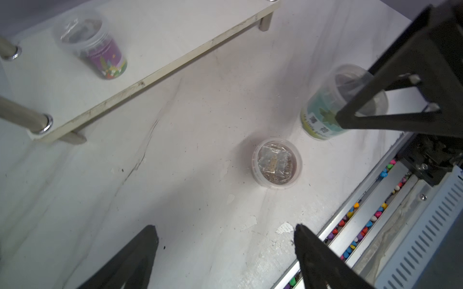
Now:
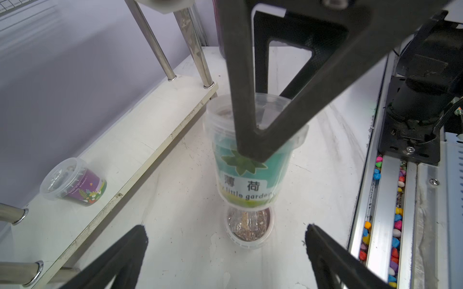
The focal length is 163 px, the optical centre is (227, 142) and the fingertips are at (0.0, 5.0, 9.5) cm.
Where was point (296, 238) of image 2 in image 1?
[298, 192]
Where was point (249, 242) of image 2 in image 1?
[270, 182]
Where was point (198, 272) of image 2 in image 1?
[206, 184]
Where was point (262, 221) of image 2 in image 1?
[288, 171]
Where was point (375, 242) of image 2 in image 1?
[355, 218]
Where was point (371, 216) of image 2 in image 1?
[360, 200]
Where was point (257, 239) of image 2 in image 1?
[278, 184]
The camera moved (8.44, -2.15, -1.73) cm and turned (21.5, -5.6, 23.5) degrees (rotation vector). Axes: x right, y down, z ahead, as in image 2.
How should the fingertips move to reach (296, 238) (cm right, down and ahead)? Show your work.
Same point in image 1: (298, 192)
Lens distortion: small
Corrected for the turn = (298, 192) rotated by (-21.5, 5.6, -23.5) degrees = (365, 227)
Shift in x = 365 − 296 = 69 px
Pixels from centre = 365 − 227 = 138 px
Depth = (focal length × move right − pixels from centre × move ahead) ÷ shift = (163 × 8.44 − 138 × (-1.73)) ÷ 69 = (1375.72 − (-238.74)) ÷ 69 = 1614.46 ÷ 69 = 23.4 cm
Right of the camera ≈ 10.0 cm
Down from the camera ≈ 13.0 cm
Offset = (right, down, depth) − fingertips = (10.0, 13.0, 23.4) − (0.0, 5.0, 9.5) = (10.0, 8.0, 13.9) cm
Between the fingers? no
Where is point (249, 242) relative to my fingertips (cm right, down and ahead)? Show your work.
Same point in image 1: (270, 182)
Lens distortion: small
Corrected for the turn = (270, 182) rotated by (-21.5, 5.6, -23.5) degrees = (325, 228)
Shift in x = 325 − 249 = 76 px
Pixels from centre = 325 − 227 = 98 px
Depth = (focal length × move right − pixels from centre × move ahead) ÷ shift = (163 × 8.44 − 98 × (-1.73)) ÷ 76 = (1375.72 − (-169.54)) ÷ 76 = 1545.26 ÷ 76 = 20.3 cm
Right of the camera ≈ 2.8 cm
Down from the camera ≈ 11.7 cm
Offset = (right, down, depth) − fingertips = (2.8, 11.7, 20.3) − (0.0, 5.0, 9.5) = (2.8, 6.7, 10.8) cm
Between the fingers? no
